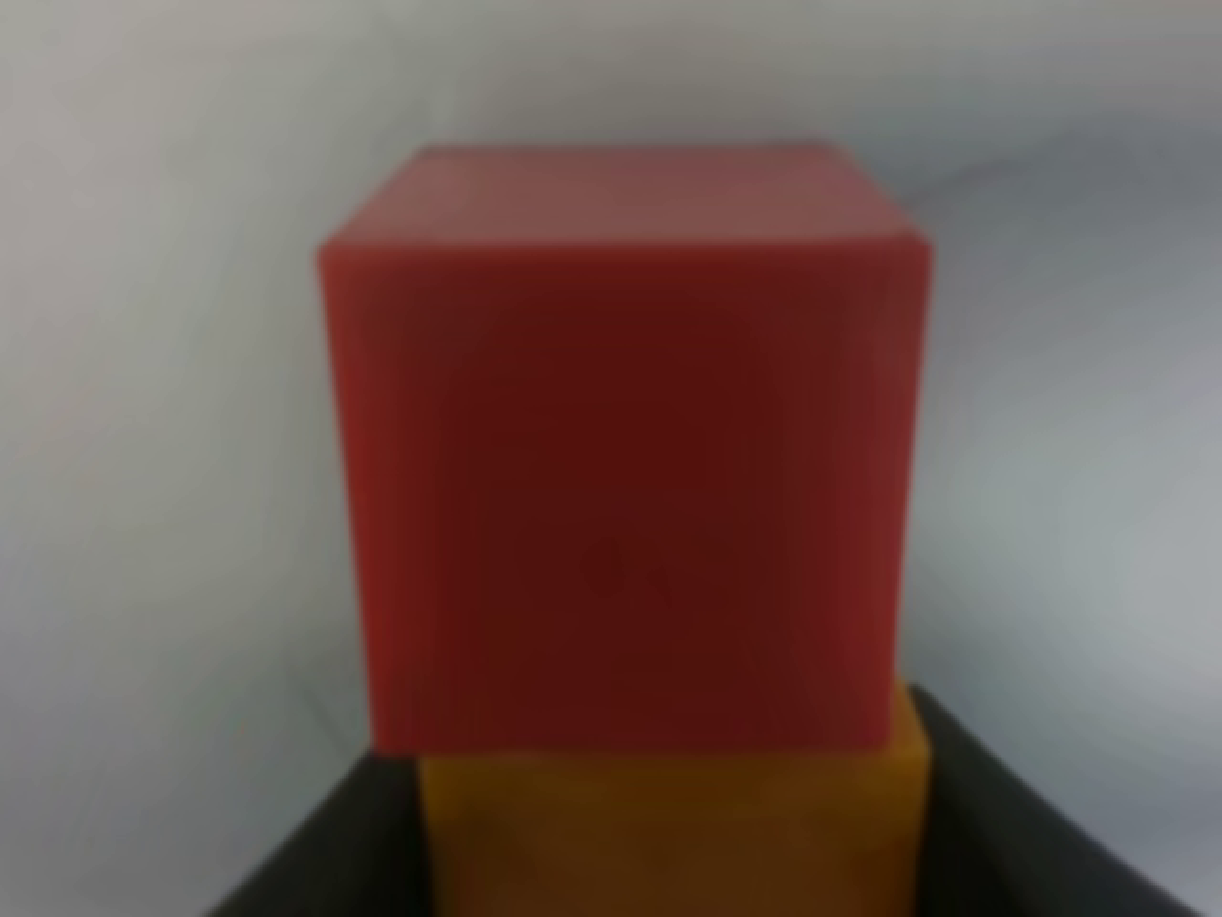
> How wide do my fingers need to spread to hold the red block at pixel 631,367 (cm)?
3.9
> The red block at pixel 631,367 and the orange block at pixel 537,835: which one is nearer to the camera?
red block
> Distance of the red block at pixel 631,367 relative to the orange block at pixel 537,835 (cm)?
4.5
